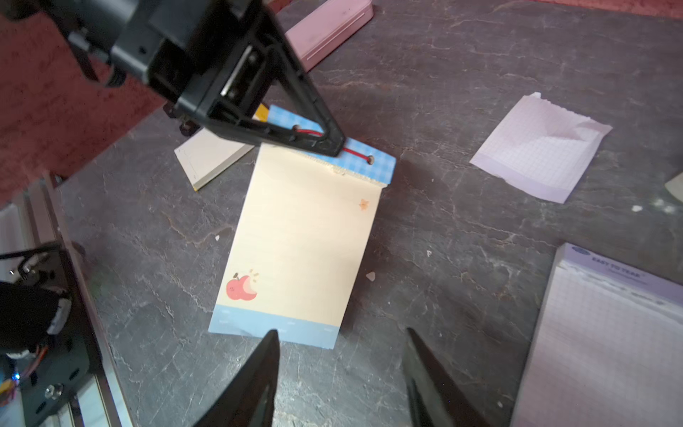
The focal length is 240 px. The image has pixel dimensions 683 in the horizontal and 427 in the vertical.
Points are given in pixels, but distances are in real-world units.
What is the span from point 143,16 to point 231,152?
10.19 inches

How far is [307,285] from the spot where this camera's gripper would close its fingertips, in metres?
0.078

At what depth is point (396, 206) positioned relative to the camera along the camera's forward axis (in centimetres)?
26.2

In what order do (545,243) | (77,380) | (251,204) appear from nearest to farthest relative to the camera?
1. (251,204)
2. (545,243)
3. (77,380)

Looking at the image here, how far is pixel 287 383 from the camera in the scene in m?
0.208

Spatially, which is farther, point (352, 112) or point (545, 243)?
point (352, 112)

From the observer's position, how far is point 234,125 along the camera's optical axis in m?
0.128

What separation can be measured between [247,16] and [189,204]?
28.0 cm

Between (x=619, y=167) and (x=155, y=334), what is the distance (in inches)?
19.45

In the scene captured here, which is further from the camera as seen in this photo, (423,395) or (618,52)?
(618,52)

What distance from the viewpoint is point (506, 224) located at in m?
0.229

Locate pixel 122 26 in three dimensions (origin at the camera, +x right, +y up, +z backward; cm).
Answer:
(-9.7, 7.7, -10.8)

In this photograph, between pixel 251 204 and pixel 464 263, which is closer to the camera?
pixel 251 204

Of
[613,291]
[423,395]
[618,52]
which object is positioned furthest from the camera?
[618,52]

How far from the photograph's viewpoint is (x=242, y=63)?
121 millimetres

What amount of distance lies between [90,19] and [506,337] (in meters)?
0.311

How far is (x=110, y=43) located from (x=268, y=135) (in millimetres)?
80

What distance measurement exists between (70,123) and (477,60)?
2.271 feet

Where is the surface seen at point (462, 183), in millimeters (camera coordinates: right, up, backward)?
(135, 26, -258)

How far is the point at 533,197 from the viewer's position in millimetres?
235

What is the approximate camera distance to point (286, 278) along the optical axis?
16.7 cm

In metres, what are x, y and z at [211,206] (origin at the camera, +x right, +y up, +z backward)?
(-0.167, 0.004, -0.320)

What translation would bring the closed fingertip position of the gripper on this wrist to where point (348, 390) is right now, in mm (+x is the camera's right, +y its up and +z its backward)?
(9, -88, -100)

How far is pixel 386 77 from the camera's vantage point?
1.189 ft

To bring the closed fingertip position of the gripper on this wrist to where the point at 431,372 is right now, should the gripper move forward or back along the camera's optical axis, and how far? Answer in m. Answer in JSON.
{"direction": "back", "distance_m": 0.024}

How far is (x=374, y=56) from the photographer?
393mm

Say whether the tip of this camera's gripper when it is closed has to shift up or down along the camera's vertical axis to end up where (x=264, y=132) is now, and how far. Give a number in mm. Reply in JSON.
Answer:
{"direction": "up", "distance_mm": 92}
